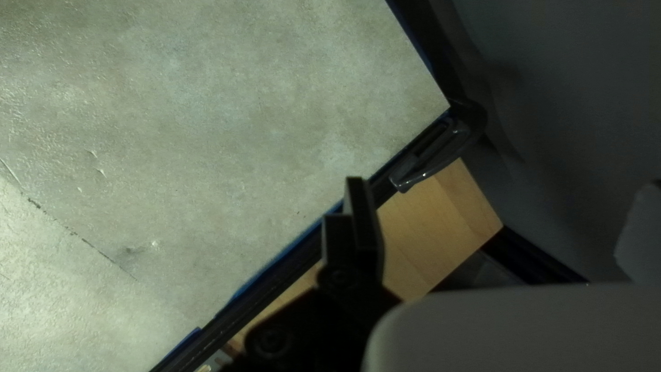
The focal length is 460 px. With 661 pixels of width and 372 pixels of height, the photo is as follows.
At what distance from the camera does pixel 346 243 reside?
0.413ft

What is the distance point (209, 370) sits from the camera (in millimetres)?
435

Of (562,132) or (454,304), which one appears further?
(562,132)

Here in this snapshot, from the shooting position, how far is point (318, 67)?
0.37m

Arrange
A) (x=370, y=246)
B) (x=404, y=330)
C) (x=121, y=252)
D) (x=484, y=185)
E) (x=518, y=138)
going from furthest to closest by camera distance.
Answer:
(x=484, y=185) > (x=518, y=138) > (x=121, y=252) > (x=370, y=246) > (x=404, y=330)

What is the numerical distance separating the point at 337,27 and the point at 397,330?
0.33 metres

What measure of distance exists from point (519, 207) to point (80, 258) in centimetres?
54.2

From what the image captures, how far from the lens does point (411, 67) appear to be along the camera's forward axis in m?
0.40

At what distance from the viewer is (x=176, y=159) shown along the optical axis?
360 mm

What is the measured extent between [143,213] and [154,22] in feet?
0.48

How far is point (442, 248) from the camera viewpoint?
19.37 inches

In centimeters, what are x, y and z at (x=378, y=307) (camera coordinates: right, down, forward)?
(1.0, 2.5, 9.8)

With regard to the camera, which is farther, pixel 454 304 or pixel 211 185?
pixel 211 185

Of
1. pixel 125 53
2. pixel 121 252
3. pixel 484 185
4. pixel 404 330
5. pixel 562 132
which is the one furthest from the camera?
pixel 484 185

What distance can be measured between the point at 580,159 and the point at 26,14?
0.47m

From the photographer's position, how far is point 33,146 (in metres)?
0.32

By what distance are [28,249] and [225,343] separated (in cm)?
18.4

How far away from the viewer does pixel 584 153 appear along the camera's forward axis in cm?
44.4

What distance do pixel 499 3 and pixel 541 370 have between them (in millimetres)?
391

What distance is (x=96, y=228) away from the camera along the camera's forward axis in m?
0.36

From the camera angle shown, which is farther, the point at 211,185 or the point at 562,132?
the point at 562,132

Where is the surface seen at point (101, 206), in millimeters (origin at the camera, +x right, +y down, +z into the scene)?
(-179, 16, 353)

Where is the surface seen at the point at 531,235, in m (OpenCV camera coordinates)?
(0.285, 0.071, 0.683)
